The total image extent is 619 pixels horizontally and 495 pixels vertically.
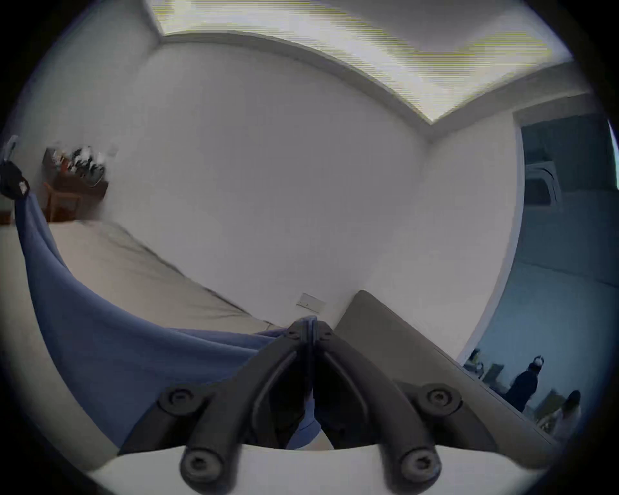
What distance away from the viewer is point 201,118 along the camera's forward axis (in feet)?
3.092

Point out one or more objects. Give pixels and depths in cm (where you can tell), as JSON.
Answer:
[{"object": "grey headboard", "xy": [418, 361], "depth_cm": 49.6}, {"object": "shirt", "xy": [100, 335]}]

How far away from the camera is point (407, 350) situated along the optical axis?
0.573 m

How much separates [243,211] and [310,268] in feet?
1.848

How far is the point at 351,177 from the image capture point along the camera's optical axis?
1139mm

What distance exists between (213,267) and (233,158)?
722mm

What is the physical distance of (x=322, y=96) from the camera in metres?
1.036

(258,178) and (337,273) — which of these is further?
(337,273)

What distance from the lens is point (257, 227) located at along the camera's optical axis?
1099 mm

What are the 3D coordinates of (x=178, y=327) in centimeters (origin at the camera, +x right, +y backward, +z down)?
(-59.6, -64.5, 36.2)

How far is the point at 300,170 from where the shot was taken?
1.091 metres

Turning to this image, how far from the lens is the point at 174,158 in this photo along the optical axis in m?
0.955

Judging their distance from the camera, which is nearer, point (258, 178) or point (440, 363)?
point (440, 363)

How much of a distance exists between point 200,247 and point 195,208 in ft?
0.839

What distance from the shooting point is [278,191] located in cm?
109.0

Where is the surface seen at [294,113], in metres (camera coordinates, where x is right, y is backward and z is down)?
(-0.101, -1.033, -0.914)

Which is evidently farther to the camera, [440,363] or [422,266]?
[422,266]

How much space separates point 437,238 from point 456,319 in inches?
17.75
